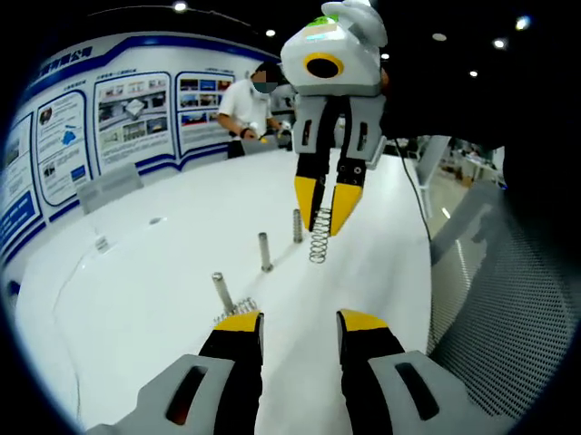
Prompt: Which one is less deep in the scene, the point at (x=408, y=286) or the point at (x=288, y=364)?
Response: The point at (x=288, y=364)

Prompt: What's the distance to the point at (x=392, y=330) from the camera position?
Response: 16.9 cm

Prompt: How far into the scene is the point at (x=257, y=207), counting from the camera?
Response: 46.7 cm

